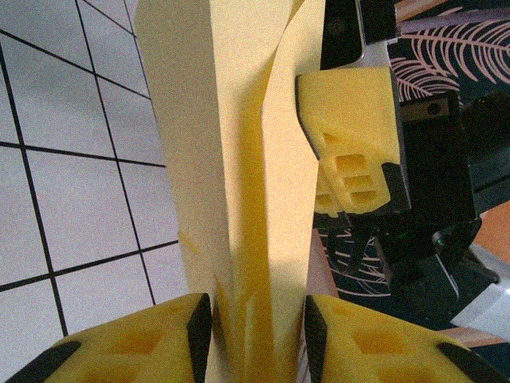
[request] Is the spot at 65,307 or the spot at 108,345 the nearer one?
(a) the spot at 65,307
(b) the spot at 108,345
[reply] (b)
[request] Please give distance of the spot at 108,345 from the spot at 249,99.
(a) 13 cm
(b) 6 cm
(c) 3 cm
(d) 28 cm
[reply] (b)
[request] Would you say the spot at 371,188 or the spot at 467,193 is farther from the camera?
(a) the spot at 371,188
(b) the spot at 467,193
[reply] (b)
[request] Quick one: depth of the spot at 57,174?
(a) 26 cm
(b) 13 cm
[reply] (a)
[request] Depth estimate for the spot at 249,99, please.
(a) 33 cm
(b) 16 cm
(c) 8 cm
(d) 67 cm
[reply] (c)
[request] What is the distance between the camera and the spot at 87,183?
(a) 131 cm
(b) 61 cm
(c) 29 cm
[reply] (c)
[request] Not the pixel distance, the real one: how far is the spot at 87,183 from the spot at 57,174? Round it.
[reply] 3 cm
